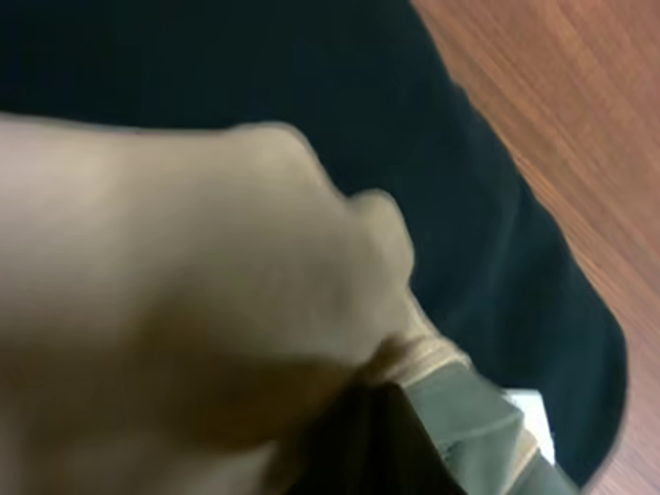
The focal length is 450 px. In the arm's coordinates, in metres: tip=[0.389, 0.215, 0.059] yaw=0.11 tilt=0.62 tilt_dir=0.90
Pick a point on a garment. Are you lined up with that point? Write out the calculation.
Garment: at (327, 66)
Going straight down, the gripper lands at: (288, 334)
Error right in the picture ≈ 0.007 m
Error up in the picture ≈ 0.091 m
Picture right, in the arm's axes = (cos(yaw), sin(yaw)) = (cos(0.11), sin(0.11)) = (0.994, 0.110)
Picture up, in the arm's axes = (-sin(yaw), cos(yaw)) = (-0.110, 0.994)
Move = error right * picture right + error up * picture up = 0.007 * (0.994, 0.110) + 0.091 * (-0.110, 0.994) = (-0.003, 0.091) m
New position = tip + move = (0.389, 0.215) + (-0.003, 0.091) = (0.386, 0.306) m
Length of the move = sqrt((-0.003)^2 + 0.091^2) = 0.091 m
Lined up (within 0.02 m)? 0.091 >= 0.02, so no
